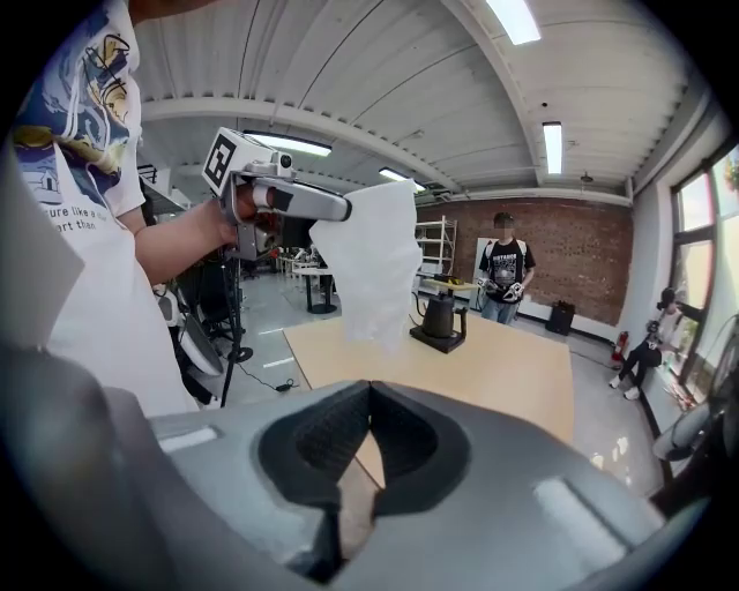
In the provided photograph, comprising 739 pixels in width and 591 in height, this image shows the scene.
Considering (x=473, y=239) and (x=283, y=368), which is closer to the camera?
(x=283, y=368)

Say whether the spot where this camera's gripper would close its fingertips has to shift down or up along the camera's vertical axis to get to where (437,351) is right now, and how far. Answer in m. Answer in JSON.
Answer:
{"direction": "down", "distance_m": 0.165}

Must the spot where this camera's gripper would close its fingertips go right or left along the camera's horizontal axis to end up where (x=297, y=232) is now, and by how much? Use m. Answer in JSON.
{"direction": "left", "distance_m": 0.091}

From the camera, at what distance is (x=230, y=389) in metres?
1.160

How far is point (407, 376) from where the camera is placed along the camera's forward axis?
485mm

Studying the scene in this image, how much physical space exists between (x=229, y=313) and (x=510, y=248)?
275.0cm

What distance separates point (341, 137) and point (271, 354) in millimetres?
2951

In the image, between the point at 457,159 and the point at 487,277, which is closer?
the point at 487,277

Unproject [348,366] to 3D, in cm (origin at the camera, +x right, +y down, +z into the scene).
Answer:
(-7.2, 23.0, 52.7)

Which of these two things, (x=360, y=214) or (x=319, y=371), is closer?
(x=360, y=214)

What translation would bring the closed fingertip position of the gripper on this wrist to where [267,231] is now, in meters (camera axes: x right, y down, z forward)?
(-0.122, -0.131, 0.085)

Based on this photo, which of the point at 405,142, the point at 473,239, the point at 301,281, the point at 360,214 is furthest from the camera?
the point at 301,281

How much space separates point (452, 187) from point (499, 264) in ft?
10.422

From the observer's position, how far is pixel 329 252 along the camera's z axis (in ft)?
0.605

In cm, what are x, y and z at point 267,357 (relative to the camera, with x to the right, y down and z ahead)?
(-113.4, 69.3, 168.4)

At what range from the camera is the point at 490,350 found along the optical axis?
60.8 centimetres

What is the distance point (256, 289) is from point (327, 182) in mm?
3346

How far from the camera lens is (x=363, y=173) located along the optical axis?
3527 mm

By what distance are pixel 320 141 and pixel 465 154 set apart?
2413mm

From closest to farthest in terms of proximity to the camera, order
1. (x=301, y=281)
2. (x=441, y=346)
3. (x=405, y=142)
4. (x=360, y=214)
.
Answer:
(x=360, y=214)
(x=441, y=346)
(x=405, y=142)
(x=301, y=281)

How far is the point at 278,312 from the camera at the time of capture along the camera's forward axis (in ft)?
9.537

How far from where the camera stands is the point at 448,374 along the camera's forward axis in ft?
1.600

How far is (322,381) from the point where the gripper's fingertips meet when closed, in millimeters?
416

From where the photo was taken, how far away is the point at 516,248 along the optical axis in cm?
124.2

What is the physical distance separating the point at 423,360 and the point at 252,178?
2.058 ft

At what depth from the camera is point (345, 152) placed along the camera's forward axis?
2.616 meters

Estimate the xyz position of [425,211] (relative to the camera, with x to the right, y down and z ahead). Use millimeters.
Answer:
(1556, -2350, 4590)
